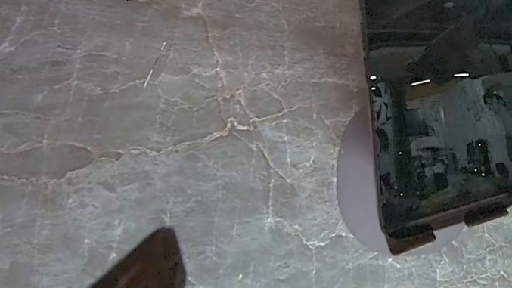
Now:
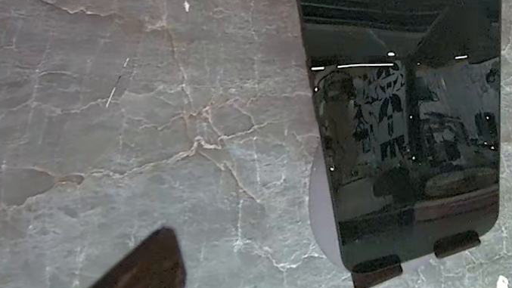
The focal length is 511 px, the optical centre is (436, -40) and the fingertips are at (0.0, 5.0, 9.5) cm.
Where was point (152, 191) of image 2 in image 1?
[187, 169]
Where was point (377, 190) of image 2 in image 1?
[399, 174]
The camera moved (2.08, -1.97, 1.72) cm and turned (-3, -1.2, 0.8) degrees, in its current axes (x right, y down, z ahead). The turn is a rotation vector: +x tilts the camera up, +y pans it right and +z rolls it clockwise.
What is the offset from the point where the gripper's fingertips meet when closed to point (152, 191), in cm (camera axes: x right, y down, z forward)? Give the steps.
Same point in image 1: (187, 169)
Lens distortion: small
Corrected for the turn = (187, 169) rotated by (3, 1.2, -0.8) degrees = (208, 140)
Parallax in x = 208 - 152 = 56 px
Pixels from centre = 208 - 436 = -228 px
Depth = (focal length × move right - pixels from centre × move ahead) / parallax = (511 × 2.08 - (-228) × 1.72) / 56 = (1062.88 - (-392.16)) / 56 = 1455.04 / 56 = 26.0 cm
Right of the camera ≈ -14.5 cm
Down from the camera ≈ 11.0 cm
From the fingertips = (right, down, depth) - fingertips = (-14.5, 11.0, 26.0) - (0.0, 5.0, 9.5) = (-14.5, 6.0, 16.5) cm
Would closing now pinch that exact spot? no
